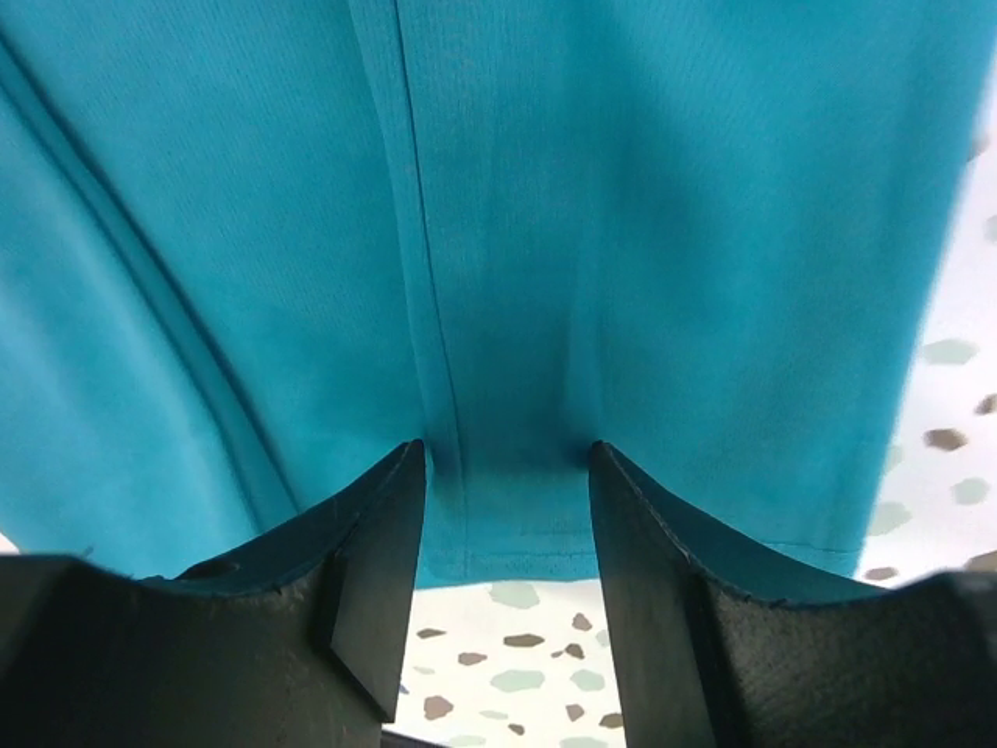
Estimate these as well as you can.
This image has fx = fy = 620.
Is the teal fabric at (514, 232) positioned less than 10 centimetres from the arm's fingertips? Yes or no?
yes
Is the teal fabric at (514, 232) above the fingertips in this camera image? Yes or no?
yes
